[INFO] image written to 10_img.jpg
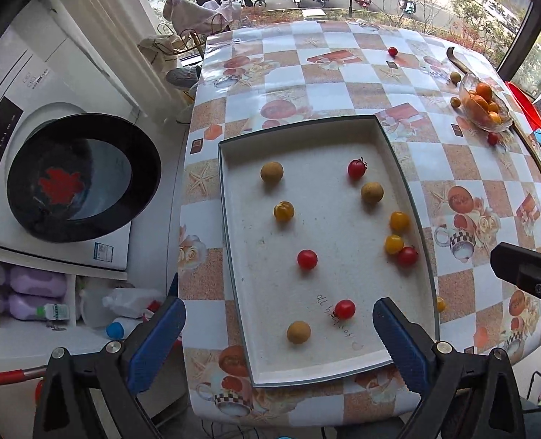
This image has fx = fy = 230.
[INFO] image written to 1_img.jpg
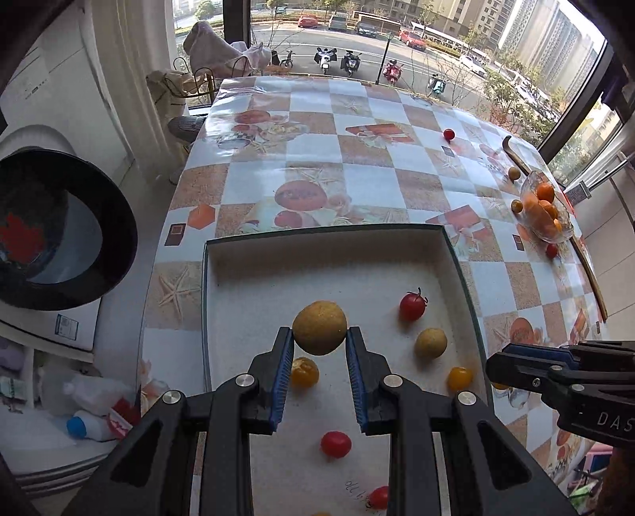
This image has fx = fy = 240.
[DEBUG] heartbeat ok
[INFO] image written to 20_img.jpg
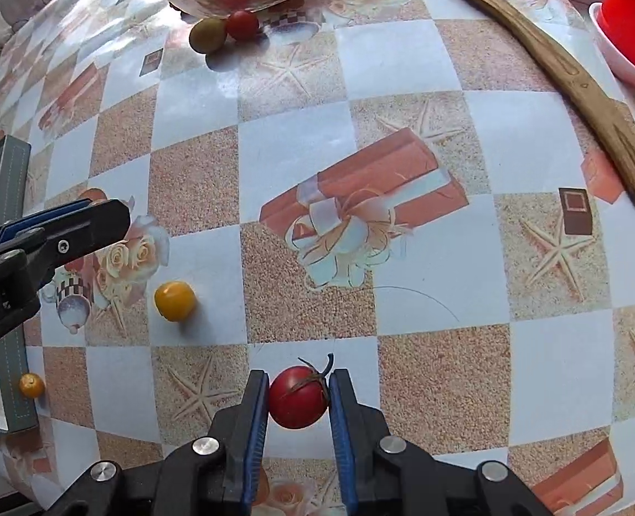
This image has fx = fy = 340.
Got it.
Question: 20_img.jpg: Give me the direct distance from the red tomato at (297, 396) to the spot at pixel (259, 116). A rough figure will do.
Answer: 16 cm

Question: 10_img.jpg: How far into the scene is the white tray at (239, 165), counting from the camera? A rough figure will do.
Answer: 30 cm

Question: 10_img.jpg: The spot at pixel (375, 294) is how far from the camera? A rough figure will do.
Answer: 23 cm

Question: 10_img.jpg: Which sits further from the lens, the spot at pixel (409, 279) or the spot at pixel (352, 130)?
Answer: the spot at pixel (352, 130)

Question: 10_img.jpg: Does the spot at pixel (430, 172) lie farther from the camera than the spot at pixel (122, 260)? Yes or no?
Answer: no

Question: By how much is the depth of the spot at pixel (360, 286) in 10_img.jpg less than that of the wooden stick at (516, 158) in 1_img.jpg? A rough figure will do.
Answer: 12 cm

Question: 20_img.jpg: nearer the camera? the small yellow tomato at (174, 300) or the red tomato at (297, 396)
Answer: the red tomato

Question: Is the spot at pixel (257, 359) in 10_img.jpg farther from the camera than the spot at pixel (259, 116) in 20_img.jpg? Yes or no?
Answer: yes

